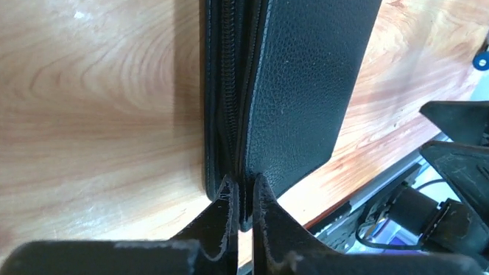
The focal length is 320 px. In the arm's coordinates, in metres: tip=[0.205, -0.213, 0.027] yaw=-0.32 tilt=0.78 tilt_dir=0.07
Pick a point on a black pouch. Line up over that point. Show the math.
Black pouch: pixel (292, 12)
Spot straight below the gripper: (216, 158)
Offset right in the picture: about 0.030 m
Offset up in the picture: about 0.070 m
Picture right, in the arm's axes = (cos(yaw), sin(yaw)) = (cos(-0.32), sin(-0.32)) = (0.949, -0.315)
Picture up, in the arm's axes = (-sin(yaw), cos(yaw)) = (0.315, 0.949)
Move = offset right * picture right + offset up * picture up = 0.030 * (0.949, -0.315) + 0.070 * (0.315, 0.949) = (0.051, 0.057) m
New position = tip + move = (0.205, -0.213) + (0.051, 0.057) = (0.256, -0.156) m
Length of the move = sqrt(0.051^2 + 0.057^2) = 0.076 m
Lined up before moving (within 0.02 m)? 0.076 >= 0.02, so no
